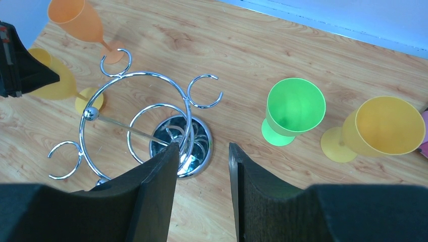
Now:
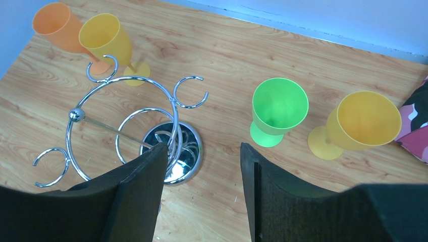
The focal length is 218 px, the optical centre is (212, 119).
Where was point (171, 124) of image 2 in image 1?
[181, 118]
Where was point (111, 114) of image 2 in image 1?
[123, 104]
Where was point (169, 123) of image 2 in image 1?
[180, 116]
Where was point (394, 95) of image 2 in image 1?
[417, 98]
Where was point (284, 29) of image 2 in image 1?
[303, 23]
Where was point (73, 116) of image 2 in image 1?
[88, 115]
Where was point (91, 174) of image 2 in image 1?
[103, 166]
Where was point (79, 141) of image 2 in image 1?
[91, 130]
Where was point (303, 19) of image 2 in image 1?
[323, 14]
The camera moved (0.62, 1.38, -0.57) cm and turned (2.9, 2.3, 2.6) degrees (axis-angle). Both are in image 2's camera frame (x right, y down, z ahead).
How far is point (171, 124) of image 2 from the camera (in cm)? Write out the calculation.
Match in image 1: (181, 118)
Lens distortion: small
Corrected for the turn = (181, 118) rotated by (-2.9, -2.3, -2.6) degrees = (172, 131)
Shift in y = 131 - 124 = 7 px, too small to triangulate
Depth by eye ≈ 49.3 cm
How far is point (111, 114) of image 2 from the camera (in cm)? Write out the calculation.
Match in image 1: (123, 104)
Lens distortion: small
Corrected for the turn = (123, 104) rotated by (-2.9, -2.3, -2.6) degrees = (112, 119)
Shift in y = 119 - 114 = 5 px, too small to triangulate
Depth by eye ≈ 54.3 cm
